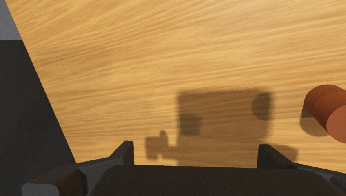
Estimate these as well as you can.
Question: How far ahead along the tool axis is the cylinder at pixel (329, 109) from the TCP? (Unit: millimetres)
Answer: approximately 7 millimetres

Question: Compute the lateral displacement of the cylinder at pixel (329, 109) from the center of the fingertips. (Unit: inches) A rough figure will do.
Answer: 3 inches right

